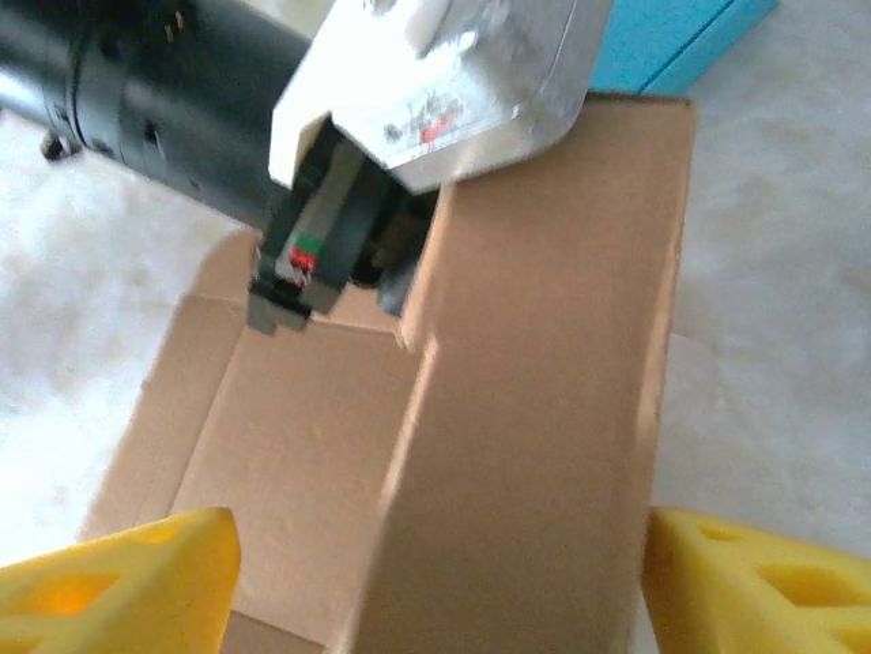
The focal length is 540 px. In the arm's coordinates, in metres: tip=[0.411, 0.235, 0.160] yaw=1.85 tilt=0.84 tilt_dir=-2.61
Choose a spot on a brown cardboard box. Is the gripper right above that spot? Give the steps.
Brown cardboard box: at (437, 489)
Going straight down, the gripper lands at: (439, 535)
Offset right in the picture ≈ 0.004 m
Offset up in the picture ≈ 0.007 m
Picture right, in the arm's axes = (cos(yaw), sin(yaw)) = (cos(1.85), sin(1.85)) = (-0.276, 0.961)
Picture up, in the arm's axes = (-sin(yaw), cos(yaw)) = (-0.961, -0.276)
Move = offset right * picture right + offset up * picture up = 0.004 * (-0.276, 0.961) + 0.007 * (-0.961, -0.276) = (-0.008, 0.002) m
Goal = tip + move = (0.411, 0.235) + (-0.008, 0.002) = (0.403, 0.237) m
Length of the move = sqrt((-0.008)^2 + 0.002^2) = 0.008 m
Lined up (within 0.02 m)? 0.008 < 0.02, so yes
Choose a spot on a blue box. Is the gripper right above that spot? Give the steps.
Blue box: at (660, 44)
Going straight down, the gripper lands at: (439, 535)
Offset right in the picture ≈ 0.078 m
Offset up in the picture ≈ 0.210 m
Picture right, in the arm's axes = (cos(yaw), sin(yaw)) = (cos(1.85), sin(1.85)) = (-0.276, 0.961)
Picture up, in the arm's axes = (-sin(yaw), cos(yaw)) = (-0.961, -0.276)
Move = offset right * picture right + offset up * picture up = 0.078 * (-0.276, 0.961) + 0.210 * (-0.961, -0.276) = (-0.223, 0.017) m
Goal = tip + move = (0.411, 0.235) + (-0.223, 0.017) = (0.188, 0.252) m
Length of the move = sqrt((-0.223)^2 + 0.017^2) = 0.224 m
Lined up (within 0.02 m)? 0.224 >= 0.02, so no
